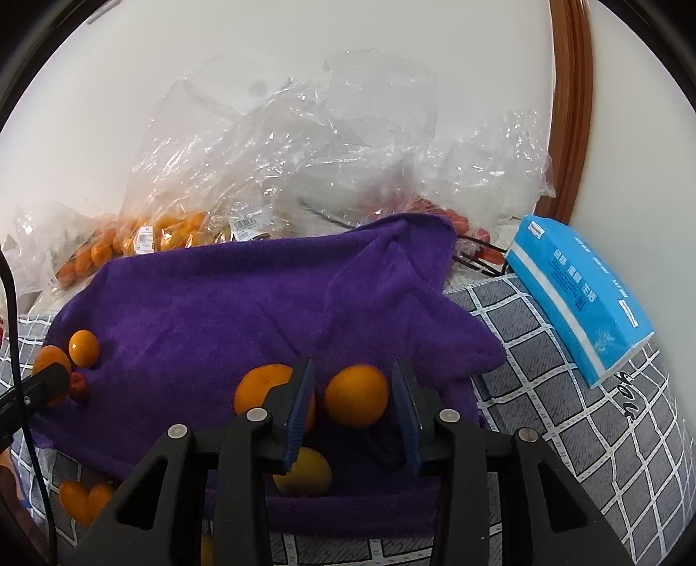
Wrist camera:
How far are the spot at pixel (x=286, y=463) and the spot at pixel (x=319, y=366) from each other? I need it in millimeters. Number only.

102

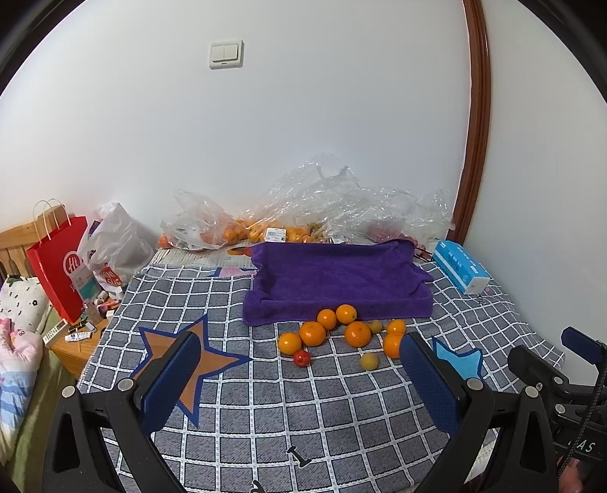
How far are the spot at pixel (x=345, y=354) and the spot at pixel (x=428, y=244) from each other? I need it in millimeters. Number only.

497

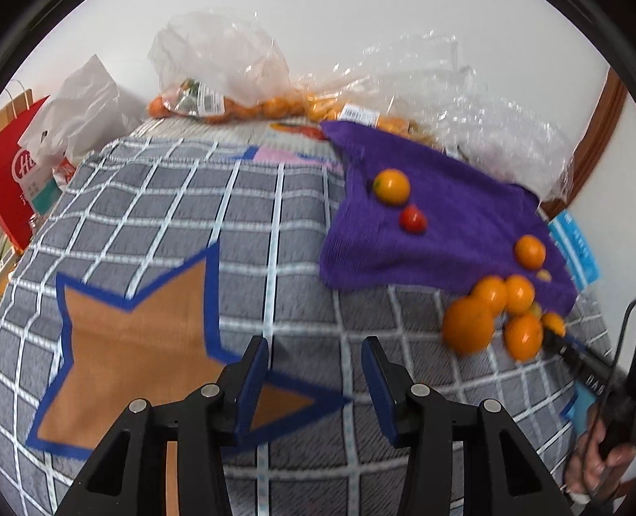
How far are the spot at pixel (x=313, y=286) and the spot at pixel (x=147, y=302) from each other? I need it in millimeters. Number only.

101

